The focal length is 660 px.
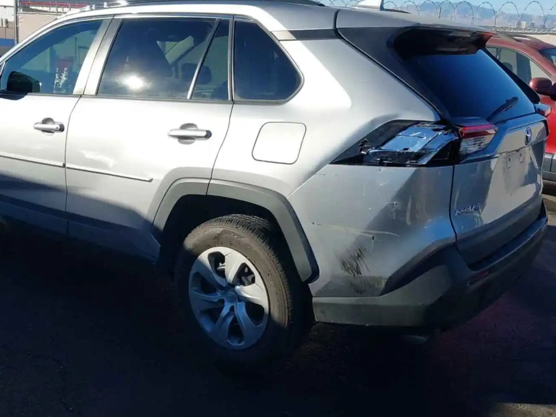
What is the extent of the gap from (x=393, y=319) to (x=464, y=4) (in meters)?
14.6

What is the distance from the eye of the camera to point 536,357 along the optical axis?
4015mm

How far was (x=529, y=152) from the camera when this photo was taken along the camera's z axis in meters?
3.68

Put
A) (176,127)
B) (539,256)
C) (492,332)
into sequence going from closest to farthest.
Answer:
(176,127)
(492,332)
(539,256)

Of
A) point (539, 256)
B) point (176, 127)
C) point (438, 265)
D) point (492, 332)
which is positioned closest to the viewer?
point (438, 265)

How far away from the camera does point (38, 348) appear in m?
3.70

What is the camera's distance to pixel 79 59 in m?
4.21

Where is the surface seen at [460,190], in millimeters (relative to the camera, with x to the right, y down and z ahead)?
(824, -81, 3038)

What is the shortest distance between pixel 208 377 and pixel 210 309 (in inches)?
14.2

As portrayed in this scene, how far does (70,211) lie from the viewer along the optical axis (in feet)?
13.6

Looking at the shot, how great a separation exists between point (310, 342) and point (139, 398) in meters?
1.15

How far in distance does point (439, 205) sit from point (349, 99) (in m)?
0.63

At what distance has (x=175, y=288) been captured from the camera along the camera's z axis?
12.0 feet

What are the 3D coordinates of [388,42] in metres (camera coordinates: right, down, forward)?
(0.52, -0.78, 3.13)

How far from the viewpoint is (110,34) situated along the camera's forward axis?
4064 mm

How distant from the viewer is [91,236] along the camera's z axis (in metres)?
4.08

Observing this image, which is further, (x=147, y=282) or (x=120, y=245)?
(x=147, y=282)

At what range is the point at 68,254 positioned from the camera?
515 centimetres

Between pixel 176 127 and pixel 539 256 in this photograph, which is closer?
pixel 176 127

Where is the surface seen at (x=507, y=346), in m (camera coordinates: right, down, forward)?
(1.40, 0.84, 4.13)

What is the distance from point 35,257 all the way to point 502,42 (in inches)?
222

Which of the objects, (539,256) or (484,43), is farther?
(539,256)

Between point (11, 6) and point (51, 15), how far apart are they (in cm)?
213
